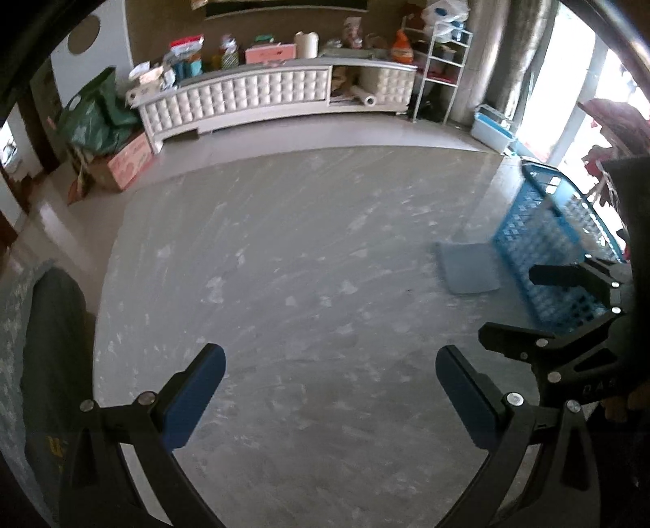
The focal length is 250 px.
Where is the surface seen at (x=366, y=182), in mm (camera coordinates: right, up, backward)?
(58, 135, -359)

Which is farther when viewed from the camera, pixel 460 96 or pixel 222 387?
pixel 460 96

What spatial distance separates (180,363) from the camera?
0.672ft

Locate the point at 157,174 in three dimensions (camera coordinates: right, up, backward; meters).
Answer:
(-0.933, 0.530, -1.043)

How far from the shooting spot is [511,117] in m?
1.339

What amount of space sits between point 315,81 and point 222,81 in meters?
0.541

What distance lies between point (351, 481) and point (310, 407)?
81mm

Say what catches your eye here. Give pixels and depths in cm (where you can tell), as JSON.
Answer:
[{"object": "long white tufted cabinet", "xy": [260, 97], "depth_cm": 113.9}, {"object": "brown wall", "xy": [170, 24]}]

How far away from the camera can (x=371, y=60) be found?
3.546 ft

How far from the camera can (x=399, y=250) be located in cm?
29.3

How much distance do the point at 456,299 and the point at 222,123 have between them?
1515 mm

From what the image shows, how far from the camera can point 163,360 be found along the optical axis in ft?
0.668

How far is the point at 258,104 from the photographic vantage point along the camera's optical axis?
117.2 centimetres

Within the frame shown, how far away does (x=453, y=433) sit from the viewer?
0.182 m

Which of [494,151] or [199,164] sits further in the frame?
[494,151]

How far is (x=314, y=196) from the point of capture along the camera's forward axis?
0.335m

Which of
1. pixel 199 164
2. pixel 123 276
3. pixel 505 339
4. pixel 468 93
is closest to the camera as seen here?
pixel 505 339

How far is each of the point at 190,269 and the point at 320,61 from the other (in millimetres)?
1420
